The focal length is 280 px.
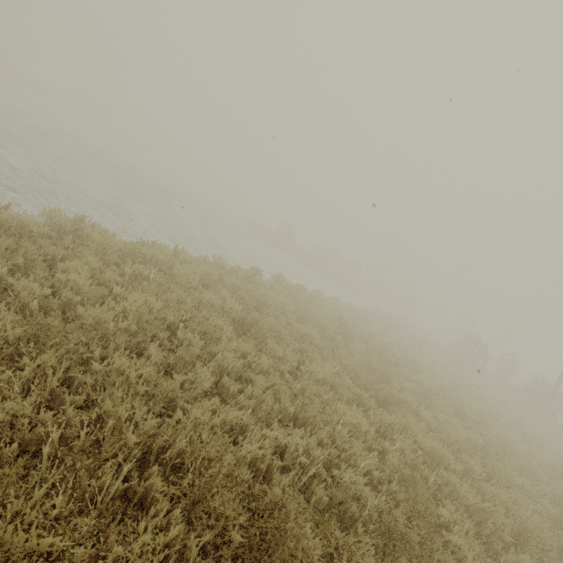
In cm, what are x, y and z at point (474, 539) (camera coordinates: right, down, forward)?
(282, 377, 411)

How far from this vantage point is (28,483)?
2.07m

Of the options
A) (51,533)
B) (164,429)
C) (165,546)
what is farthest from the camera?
(164,429)

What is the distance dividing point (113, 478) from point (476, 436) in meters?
9.05

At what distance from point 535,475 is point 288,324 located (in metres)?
8.00

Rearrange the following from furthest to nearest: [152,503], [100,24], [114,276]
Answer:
1. [100,24]
2. [114,276]
3. [152,503]

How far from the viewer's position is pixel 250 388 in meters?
4.36

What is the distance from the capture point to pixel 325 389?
233 inches

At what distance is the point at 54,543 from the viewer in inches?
80.4

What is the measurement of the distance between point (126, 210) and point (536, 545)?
14.2 metres

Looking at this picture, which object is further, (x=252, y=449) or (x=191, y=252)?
(x=191, y=252)

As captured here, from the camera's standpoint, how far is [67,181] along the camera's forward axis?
10328mm

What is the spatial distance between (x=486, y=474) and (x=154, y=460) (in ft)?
21.8

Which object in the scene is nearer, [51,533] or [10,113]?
[51,533]

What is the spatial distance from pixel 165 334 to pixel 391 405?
5795mm

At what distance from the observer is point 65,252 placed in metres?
5.28

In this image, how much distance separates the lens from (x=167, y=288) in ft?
19.7

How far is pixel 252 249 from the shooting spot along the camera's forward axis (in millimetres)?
20188

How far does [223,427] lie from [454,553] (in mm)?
3841

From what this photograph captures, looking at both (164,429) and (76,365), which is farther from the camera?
(76,365)
